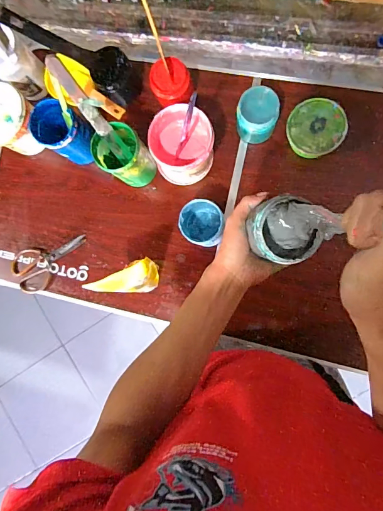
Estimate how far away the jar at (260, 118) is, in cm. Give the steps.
Edge pixels: (258, 85), (258, 144)
Physical size ≈ 12.2 cm
Apparent size = 144 - 85 = 59 px
Focal length ≈ 350 px
Depth = focal length · physical size / apparent size = 350 · 12.2 / 59 = 72.4 cm
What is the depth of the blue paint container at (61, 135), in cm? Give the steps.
Edge pixels: (29, 119), (93, 159)
Physical size ≈ 16.6 cm
Apparent size = √((93 - 29)² + (159 - 119)²) = 75 px
Depth = focal length · physical size / apparent size = 350 · 16.6 / 75 = 77.5 cm
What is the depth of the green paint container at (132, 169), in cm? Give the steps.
Edge pixels: (109, 122), (151, 182)
Physical size ≈ 15.6 cm
Apparent size = √((151 - 109)² + (182 - 122)²) = 73 px
Depth = focal length · physical size / apparent size = 350 · 15.6 / 73 = 74.8 cm
